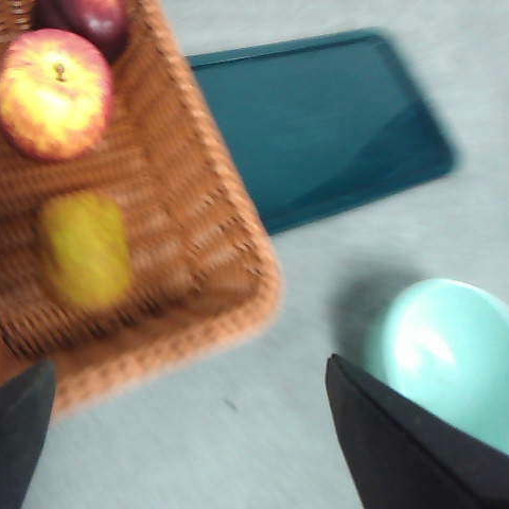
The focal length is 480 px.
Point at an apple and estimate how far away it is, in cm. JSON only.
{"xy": [53, 92], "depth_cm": 27.4}
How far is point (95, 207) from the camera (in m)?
0.28
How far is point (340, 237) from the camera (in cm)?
39.4
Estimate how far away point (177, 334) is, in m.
0.26
